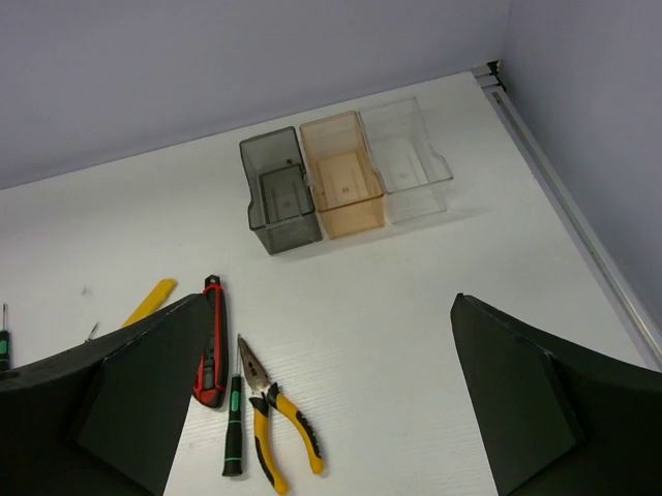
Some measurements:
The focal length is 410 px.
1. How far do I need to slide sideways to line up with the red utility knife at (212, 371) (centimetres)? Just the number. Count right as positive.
-12.3
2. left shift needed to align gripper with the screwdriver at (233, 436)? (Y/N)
Y
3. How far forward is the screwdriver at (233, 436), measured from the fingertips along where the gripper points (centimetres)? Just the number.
3.7
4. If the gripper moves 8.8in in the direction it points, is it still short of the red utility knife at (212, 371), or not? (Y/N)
N
